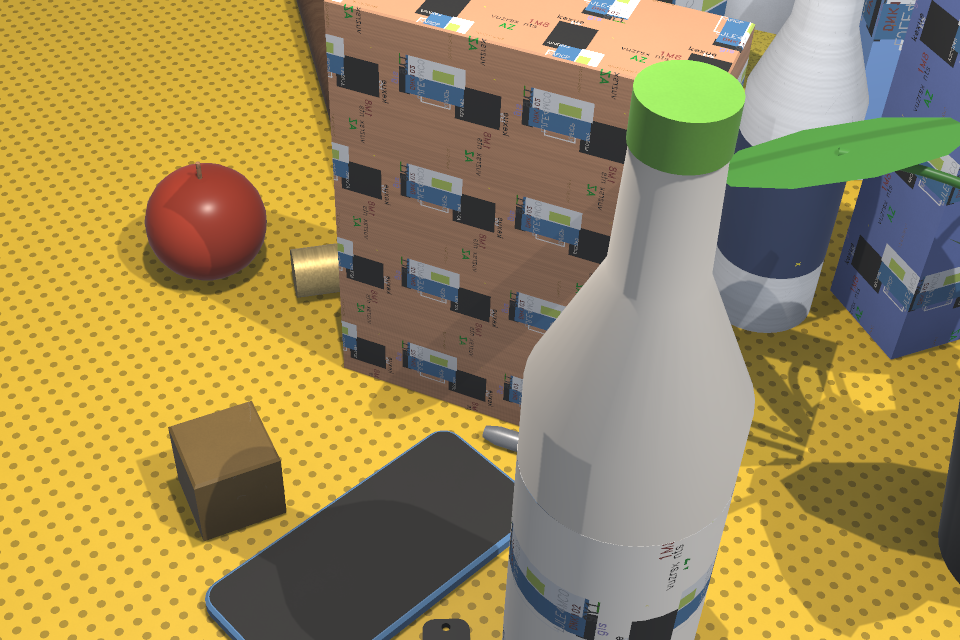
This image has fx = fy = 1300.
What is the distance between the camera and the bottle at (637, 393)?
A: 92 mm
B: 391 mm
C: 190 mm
B: 391 mm
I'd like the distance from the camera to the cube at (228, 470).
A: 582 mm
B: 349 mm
A: 582 mm
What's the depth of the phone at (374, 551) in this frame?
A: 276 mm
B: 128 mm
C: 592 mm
C: 592 mm
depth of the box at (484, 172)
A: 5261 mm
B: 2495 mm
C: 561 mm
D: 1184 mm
C: 561 mm
